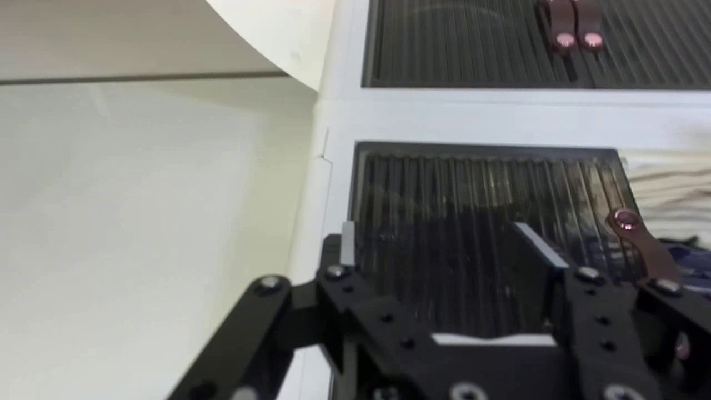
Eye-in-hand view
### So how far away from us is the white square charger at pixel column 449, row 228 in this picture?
I don't see a white square charger.

### Work out how far point column 305, row 263 is from the camera's viewpoint.
Around 28.5 cm.

### Quick check: how far is the dark ribbed door at pixel column 472, row 178 from point column 627, row 81?
Around 18.1 cm.

